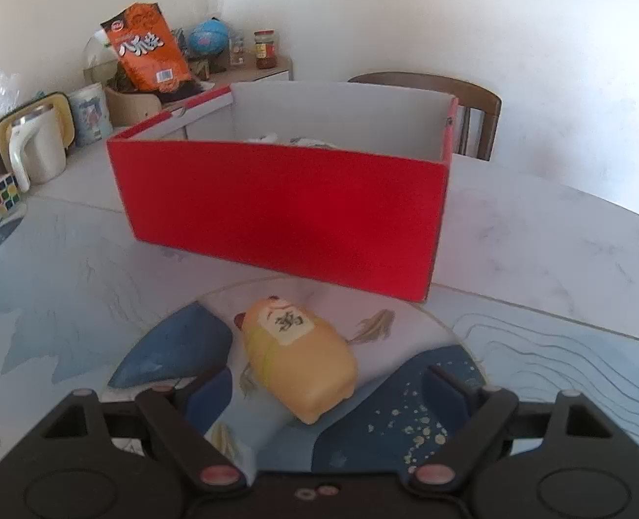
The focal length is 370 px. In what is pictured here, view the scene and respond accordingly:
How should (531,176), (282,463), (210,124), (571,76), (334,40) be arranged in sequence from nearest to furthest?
(282,463)
(210,124)
(531,176)
(571,76)
(334,40)

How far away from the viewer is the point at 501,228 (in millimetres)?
334

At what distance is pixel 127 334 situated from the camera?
237 mm

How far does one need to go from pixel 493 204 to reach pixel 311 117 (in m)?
0.231

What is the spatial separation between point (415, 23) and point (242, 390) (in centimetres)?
107.9

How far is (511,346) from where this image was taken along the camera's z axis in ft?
0.716

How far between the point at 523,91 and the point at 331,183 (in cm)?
98.2

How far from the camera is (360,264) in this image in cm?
25.1

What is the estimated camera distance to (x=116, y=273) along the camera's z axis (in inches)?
11.56

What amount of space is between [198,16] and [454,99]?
3.841 ft

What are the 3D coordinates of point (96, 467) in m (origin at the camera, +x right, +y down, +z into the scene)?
(-0.040, 0.036, 0.048)

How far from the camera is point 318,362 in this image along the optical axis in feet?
0.554

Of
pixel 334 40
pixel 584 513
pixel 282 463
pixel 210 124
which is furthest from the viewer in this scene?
pixel 334 40

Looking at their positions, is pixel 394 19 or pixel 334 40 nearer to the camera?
pixel 394 19

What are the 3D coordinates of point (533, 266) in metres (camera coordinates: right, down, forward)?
(0.190, 0.003, 0.285)

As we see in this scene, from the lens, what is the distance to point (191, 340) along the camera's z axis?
23.3cm

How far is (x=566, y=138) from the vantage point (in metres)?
0.875

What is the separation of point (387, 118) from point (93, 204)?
0.379 metres

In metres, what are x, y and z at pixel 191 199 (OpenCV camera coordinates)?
(-0.099, -0.047, 0.268)

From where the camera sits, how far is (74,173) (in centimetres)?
52.5

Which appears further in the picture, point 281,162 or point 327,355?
point 281,162

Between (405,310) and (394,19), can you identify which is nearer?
(405,310)

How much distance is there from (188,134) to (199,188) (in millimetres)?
151
